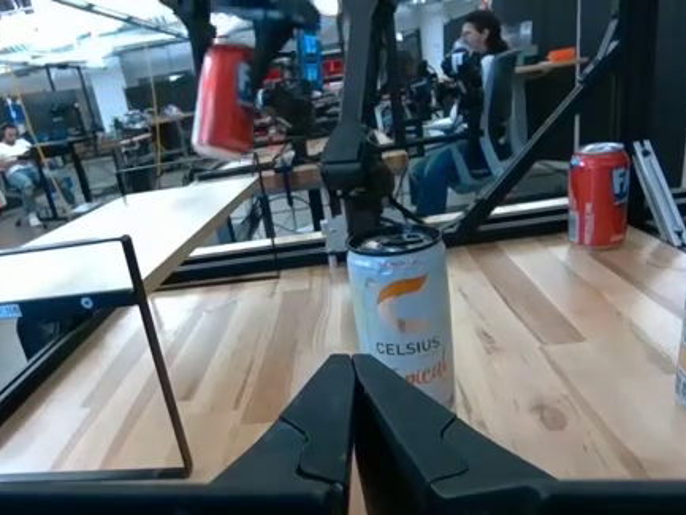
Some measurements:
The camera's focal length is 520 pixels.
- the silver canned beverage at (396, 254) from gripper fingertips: 0.181 m
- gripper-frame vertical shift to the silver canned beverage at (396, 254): down by 0.023 m
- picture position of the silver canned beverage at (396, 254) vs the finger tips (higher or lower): higher
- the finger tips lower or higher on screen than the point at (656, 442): higher
